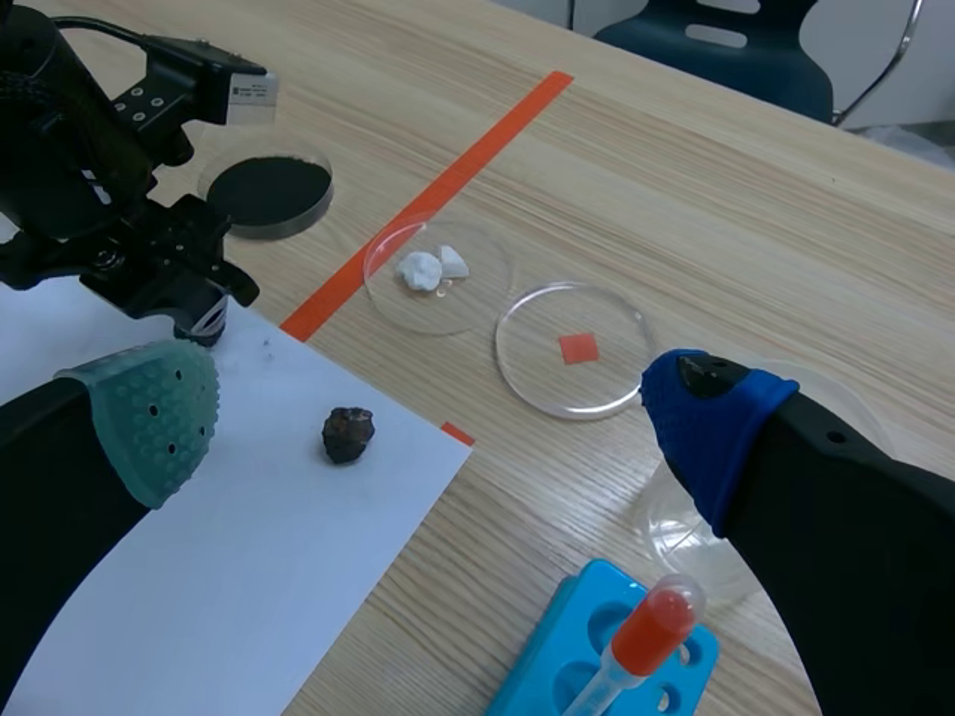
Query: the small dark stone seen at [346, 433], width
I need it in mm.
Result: Just about 24 mm.
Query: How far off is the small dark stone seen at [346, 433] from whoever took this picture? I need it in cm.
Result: It's about 28.6 cm away.
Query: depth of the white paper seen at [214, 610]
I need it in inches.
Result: I'd say 10.1 in.
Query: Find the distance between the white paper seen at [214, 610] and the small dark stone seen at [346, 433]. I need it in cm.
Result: 9.7 cm or so.
